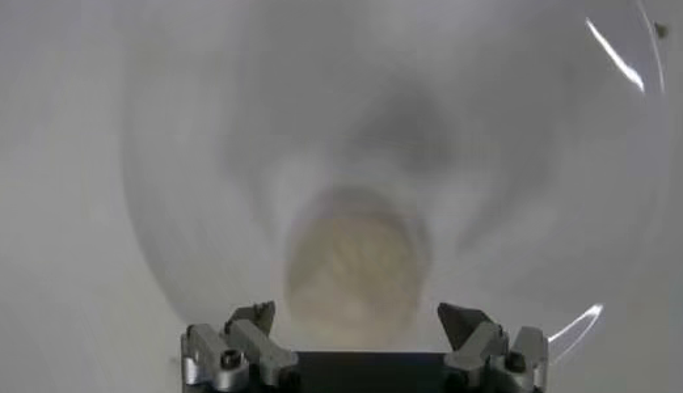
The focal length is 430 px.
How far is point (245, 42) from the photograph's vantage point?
254 millimetres

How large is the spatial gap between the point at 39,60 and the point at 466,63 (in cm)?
25.8

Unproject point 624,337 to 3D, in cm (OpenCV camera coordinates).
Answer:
(18.9, 9.4, 28.3)

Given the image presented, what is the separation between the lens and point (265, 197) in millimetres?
267

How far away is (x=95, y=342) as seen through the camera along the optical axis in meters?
0.270

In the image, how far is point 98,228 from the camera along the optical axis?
0.266m

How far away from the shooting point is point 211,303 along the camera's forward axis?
0.270m

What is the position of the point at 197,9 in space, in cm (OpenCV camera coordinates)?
(-8.2, -10.5, 24.4)

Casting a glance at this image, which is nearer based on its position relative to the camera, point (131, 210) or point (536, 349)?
point (536, 349)

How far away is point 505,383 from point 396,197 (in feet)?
0.463

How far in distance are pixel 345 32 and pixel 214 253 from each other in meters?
0.157

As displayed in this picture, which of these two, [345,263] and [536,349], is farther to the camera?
[345,263]

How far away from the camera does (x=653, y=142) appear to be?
27.0cm

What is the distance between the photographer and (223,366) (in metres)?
0.145

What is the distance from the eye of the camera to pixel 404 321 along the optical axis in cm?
27.6

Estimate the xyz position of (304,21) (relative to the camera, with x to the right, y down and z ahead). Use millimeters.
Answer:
(-22, -103, 256)

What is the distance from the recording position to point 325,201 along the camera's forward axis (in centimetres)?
26.9

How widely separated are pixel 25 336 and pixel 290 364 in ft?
0.727

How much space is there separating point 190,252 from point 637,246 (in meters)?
0.288

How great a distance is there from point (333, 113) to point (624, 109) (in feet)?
0.586
